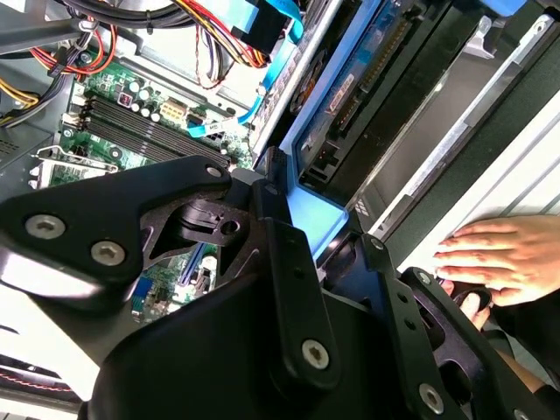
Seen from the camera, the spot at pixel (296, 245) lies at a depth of 92 millimeters.
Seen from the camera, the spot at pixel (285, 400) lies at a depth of 61 millimeters.
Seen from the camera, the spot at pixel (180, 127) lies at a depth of 310 millimeters.
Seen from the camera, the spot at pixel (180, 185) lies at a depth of 96 millimeters.
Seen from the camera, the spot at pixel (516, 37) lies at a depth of 145 millimeters.
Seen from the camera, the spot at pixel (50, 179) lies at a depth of 322 millimeters.
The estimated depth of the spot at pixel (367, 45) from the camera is 132 millimeters.
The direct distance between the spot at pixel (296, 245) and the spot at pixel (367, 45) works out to 88 millimeters.
